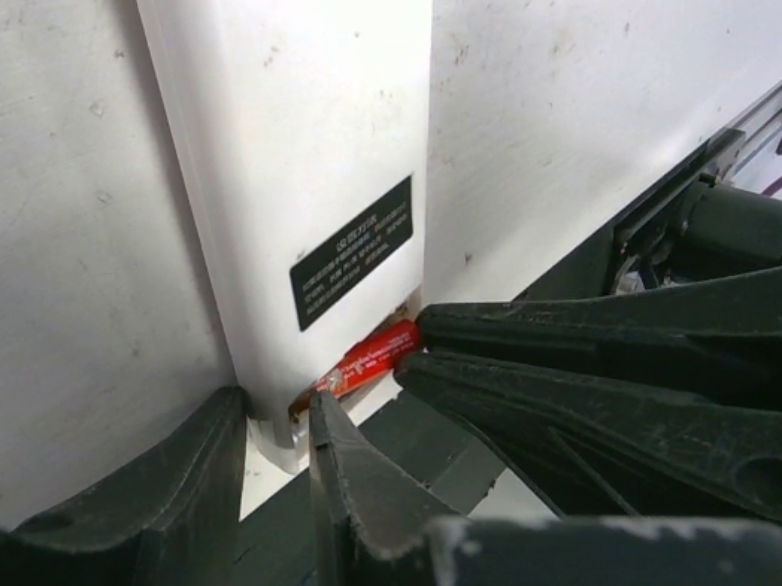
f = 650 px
[request] Compute the distance along the gripper's forward axis from the finger tips to the small black label. I need it in m.
[reply] 0.012 m
[request] How far do I shift left or right to line up with the small black label? I need it in m.
[reply] right by 0.015 m
